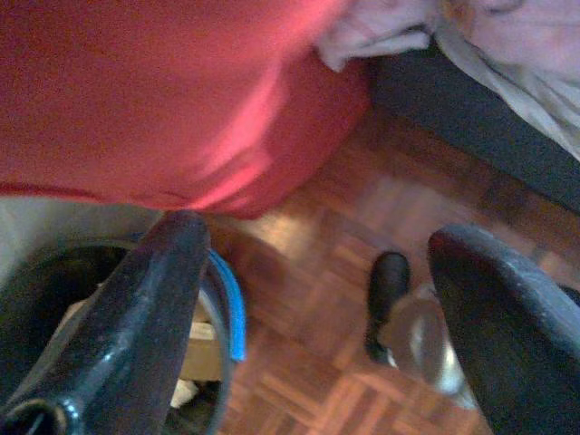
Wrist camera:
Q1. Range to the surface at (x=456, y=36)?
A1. 372 mm

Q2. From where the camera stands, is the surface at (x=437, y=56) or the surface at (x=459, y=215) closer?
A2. the surface at (x=437, y=56)

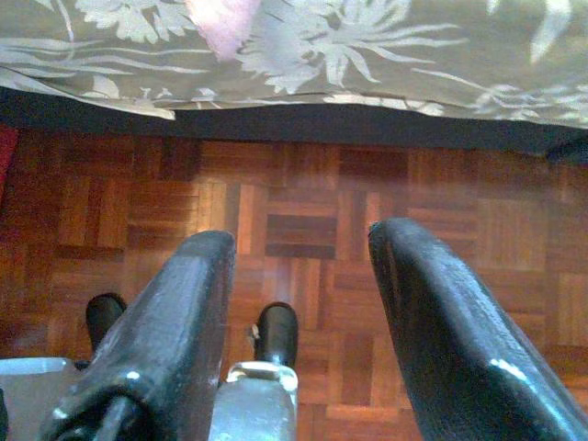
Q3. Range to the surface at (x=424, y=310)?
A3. 68 mm

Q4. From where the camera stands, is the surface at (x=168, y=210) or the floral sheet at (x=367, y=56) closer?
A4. the floral sheet at (x=367, y=56)

